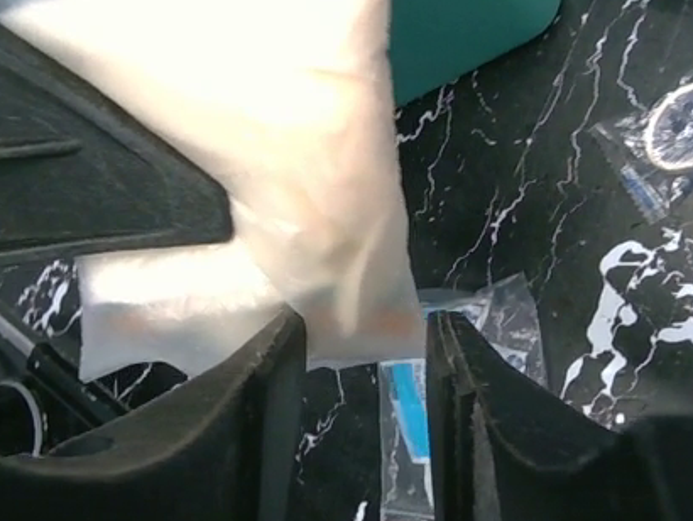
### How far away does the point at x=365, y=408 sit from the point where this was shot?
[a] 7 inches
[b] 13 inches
b

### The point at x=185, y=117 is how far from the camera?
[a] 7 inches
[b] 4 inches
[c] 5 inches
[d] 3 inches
c

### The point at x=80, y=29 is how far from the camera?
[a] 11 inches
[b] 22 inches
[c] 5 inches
c

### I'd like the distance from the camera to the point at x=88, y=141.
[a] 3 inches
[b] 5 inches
b

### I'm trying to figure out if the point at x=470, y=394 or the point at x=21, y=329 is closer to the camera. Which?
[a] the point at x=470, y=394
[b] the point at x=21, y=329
a

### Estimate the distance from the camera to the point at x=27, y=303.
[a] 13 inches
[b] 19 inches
b

